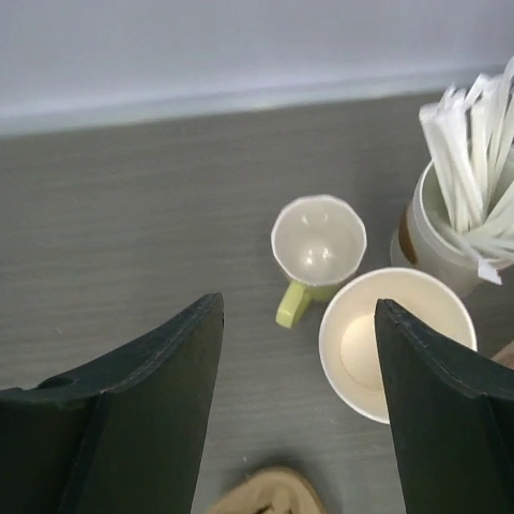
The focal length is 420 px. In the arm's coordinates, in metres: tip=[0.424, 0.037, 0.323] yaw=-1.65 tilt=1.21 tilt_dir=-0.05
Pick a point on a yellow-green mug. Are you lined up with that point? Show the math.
Yellow-green mug: at (318, 240)
Where the gripper would land if lowered vertically: (319, 369)
Offset right in the image ≈ 0.000 m
Offset up in the image ≈ 0.134 m
Image right, in the arm's axes = (cos(yaw), sin(yaw)) = (cos(-1.65), sin(-1.65)) = (-0.079, -0.997)
Image up, in the arm's axes = (-sin(yaw), cos(yaw)) = (0.997, -0.079)
Move = offset right * image right + offset up * image up = 0.000 * (-0.079, -0.997) + 0.134 * (0.997, -0.079) = (0.134, -0.011) m
New position = tip + move = (0.424, 0.037) + (0.134, -0.011) = (0.558, 0.026) m
Length of the move = sqrt(0.134^2 + (-0.011)^2) = 0.134 m
Lined up (within 0.02 m)? 0.134 >= 0.02, so no
